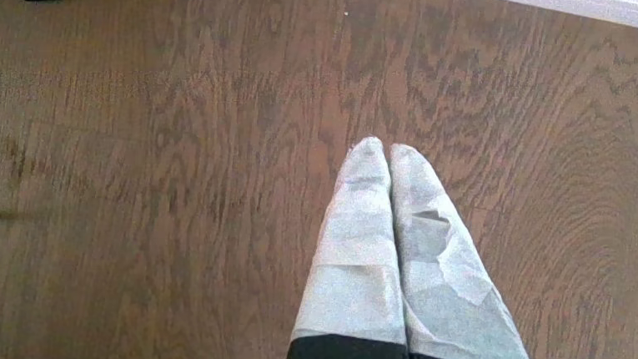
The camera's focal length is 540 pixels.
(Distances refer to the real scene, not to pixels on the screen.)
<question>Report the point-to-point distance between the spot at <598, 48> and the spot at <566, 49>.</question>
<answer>3.2 cm.</answer>
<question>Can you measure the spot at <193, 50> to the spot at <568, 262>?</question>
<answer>44.0 cm.</answer>
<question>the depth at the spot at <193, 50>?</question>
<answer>54.5 cm.</answer>
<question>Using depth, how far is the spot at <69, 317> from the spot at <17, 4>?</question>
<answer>32.1 cm.</answer>
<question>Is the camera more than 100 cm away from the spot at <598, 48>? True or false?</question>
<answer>False.</answer>
